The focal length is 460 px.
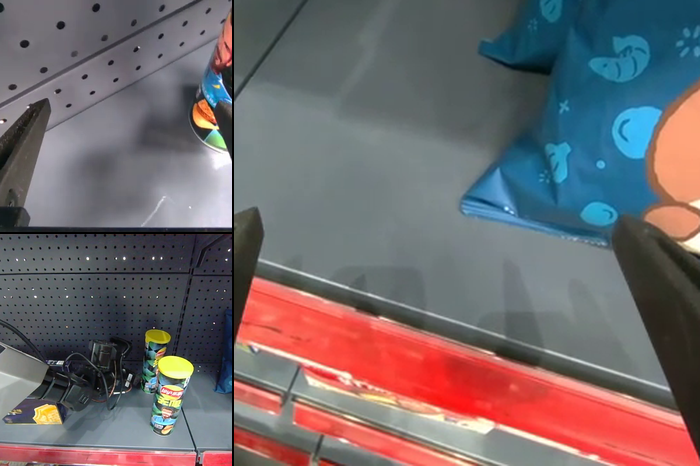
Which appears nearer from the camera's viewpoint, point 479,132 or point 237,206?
point 237,206

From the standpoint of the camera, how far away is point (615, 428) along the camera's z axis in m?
0.21

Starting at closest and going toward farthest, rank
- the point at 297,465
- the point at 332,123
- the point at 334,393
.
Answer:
the point at 332,123 → the point at 334,393 → the point at 297,465

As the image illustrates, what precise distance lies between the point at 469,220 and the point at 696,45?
0.12m

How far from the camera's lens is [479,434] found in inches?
22.84

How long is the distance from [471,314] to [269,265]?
0.10 metres

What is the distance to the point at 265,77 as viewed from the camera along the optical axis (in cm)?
28.0

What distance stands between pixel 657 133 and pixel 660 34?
0.114 ft

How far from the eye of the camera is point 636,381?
0.699ft

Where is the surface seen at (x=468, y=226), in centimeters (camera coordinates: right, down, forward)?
(0.0, -0.3, 24.2)

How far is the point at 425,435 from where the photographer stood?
1.881ft

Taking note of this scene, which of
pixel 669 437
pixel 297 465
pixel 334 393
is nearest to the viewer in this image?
pixel 669 437

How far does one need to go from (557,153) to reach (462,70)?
0.425ft

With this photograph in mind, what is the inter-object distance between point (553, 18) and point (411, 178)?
0.406ft

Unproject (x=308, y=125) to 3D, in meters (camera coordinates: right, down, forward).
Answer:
(-0.094, -0.064, 0.264)

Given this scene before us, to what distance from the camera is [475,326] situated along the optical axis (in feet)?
0.70

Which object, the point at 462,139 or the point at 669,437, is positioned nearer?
the point at 669,437

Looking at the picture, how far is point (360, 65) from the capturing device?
298 mm

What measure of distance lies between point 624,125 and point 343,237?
0.447 feet

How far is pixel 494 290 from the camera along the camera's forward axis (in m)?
0.22

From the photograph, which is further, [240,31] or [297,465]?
[297,465]

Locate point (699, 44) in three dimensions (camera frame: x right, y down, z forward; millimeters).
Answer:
(77, -63, 164)

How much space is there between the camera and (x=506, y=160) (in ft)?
0.79
